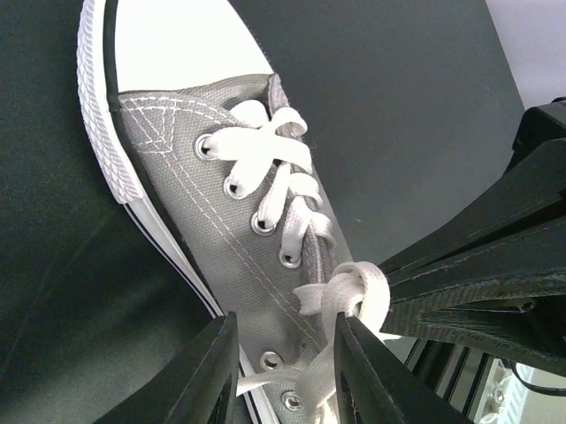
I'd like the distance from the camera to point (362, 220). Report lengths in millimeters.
233 millimeters
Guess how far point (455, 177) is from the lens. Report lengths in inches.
13.1 inches
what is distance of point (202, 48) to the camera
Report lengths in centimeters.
12.5 centimeters
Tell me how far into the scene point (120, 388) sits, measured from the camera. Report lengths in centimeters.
12.9 centimeters
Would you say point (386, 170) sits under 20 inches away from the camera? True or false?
true
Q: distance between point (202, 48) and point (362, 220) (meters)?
0.150 meters
